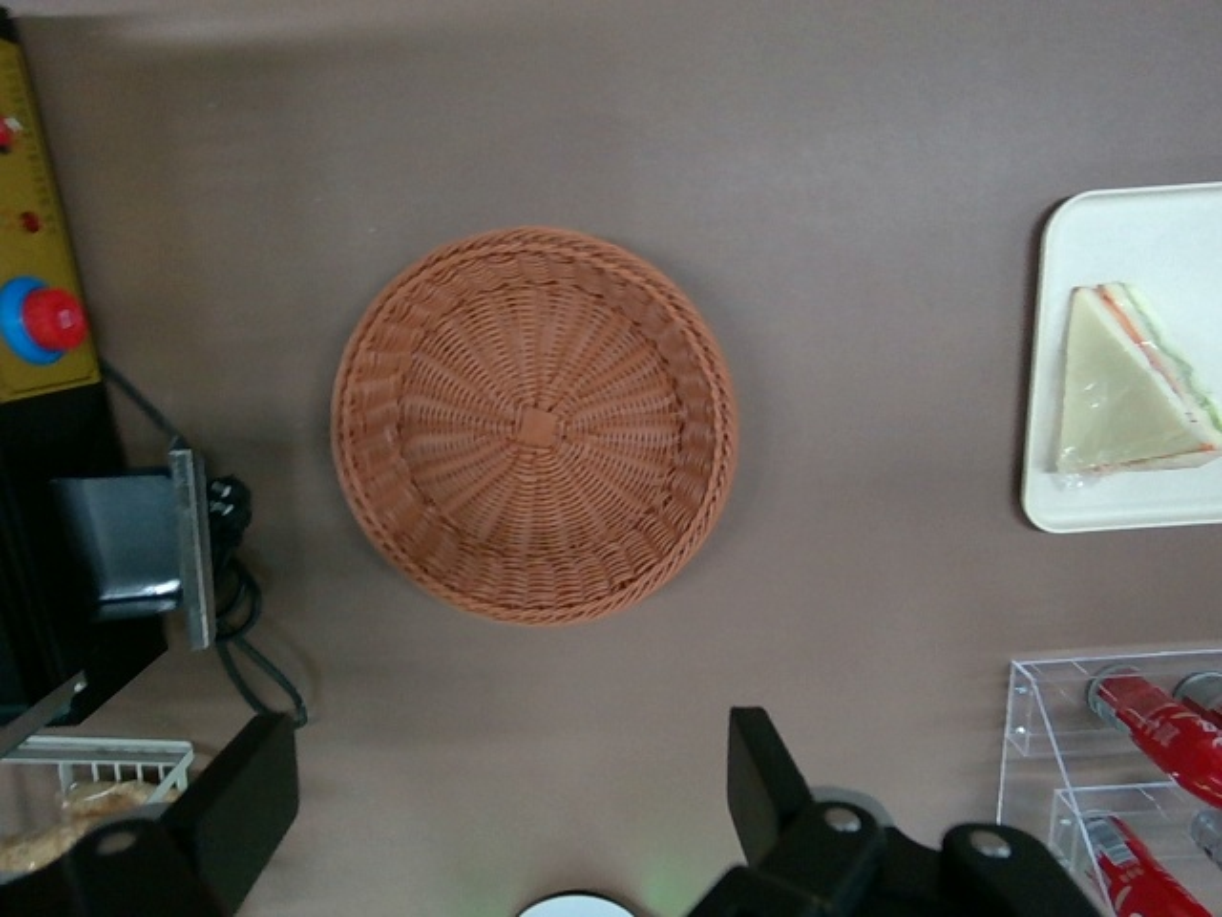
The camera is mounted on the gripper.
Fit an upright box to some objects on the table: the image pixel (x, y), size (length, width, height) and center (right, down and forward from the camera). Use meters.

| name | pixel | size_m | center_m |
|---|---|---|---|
| brown wicker basket | [533, 426] | [0.286, 0.285, 0.051] | [-0.055, -0.022, 0.569] |

